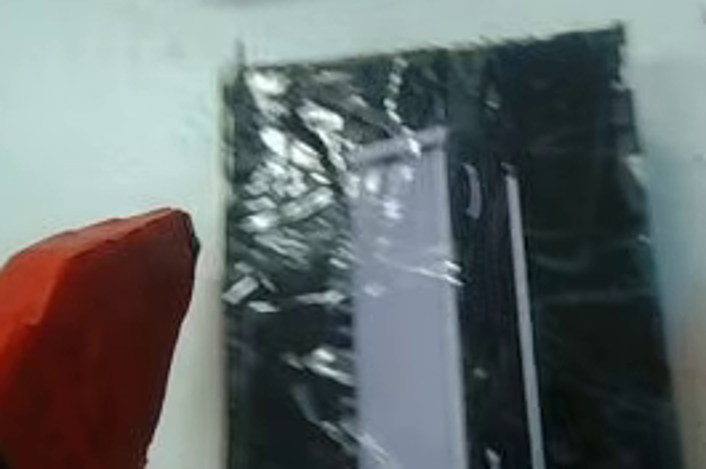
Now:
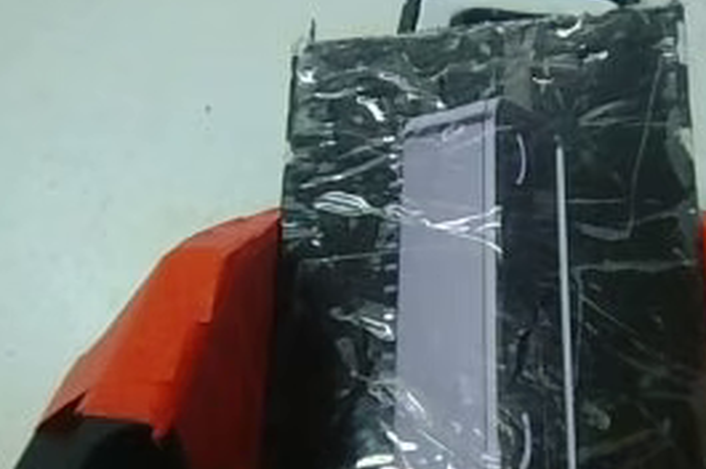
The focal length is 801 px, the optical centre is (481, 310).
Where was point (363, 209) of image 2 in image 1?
moved
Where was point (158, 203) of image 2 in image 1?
out of view
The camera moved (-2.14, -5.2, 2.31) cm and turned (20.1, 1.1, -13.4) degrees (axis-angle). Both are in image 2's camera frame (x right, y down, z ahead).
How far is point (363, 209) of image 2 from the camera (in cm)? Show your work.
In image 1: it moved, so can't triangulate
Estimated depth: about 11.8 cm
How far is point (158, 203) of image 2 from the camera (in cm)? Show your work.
In image 1: out of view, so can't triangulate
Estimated depth: about 16.2 cm
